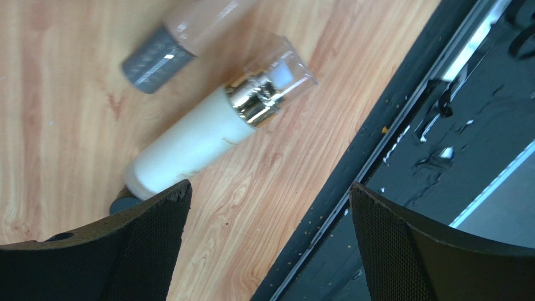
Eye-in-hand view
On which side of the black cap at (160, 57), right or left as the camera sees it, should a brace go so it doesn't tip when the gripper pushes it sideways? left
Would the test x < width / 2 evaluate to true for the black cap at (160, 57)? yes
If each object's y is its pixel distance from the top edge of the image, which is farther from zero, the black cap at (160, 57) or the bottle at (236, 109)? the bottle
